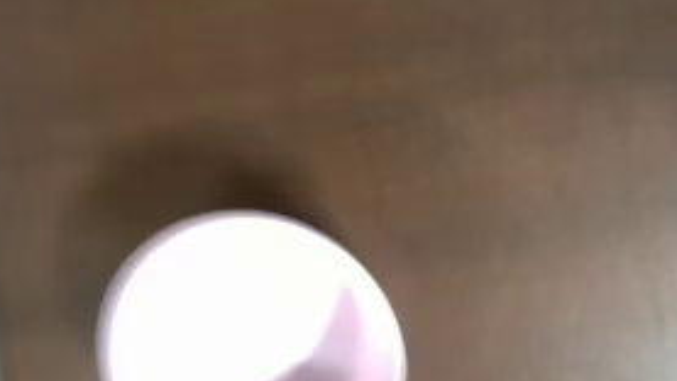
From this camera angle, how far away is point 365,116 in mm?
348

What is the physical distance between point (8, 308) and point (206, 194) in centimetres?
11.1

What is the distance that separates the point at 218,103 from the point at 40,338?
0.461 feet

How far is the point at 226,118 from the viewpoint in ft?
1.153

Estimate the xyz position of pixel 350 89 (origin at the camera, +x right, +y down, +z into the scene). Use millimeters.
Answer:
(5, -43, 347)

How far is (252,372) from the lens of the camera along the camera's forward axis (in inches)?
14.42

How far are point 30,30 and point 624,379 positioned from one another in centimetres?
30.9

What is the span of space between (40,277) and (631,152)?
27.3cm

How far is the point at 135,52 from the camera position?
0.349 meters

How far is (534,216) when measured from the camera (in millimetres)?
351

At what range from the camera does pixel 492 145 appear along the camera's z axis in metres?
0.347

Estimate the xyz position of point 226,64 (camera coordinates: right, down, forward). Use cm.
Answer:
(-4.9, -5.4, 34.8)

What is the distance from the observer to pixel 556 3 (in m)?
0.337

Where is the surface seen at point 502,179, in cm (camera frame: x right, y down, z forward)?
(7.2, -0.5, 35.0)

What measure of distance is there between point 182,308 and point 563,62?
0.649 feet

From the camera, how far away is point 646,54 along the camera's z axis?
339mm

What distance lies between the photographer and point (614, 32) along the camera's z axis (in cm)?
33.8

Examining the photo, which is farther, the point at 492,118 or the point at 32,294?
the point at 32,294

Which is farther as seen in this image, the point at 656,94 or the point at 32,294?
the point at 32,294

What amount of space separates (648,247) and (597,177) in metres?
0.040
